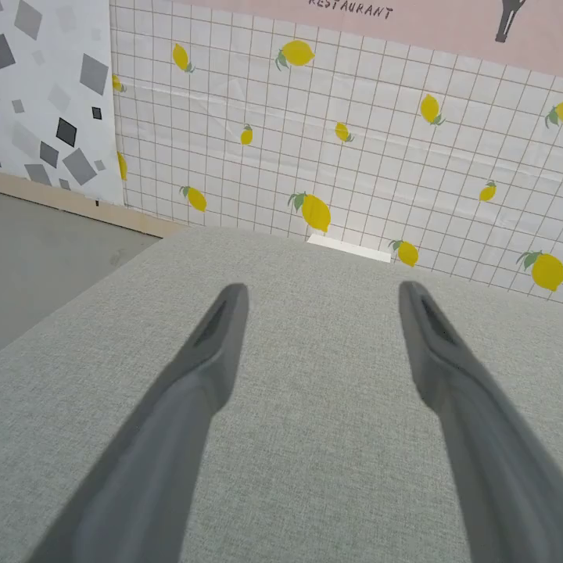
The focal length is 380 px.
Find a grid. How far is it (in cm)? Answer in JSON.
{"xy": [397, 181], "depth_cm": 92.4}
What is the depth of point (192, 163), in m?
1.032
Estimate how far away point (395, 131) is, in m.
0.873
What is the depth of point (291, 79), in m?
0.872
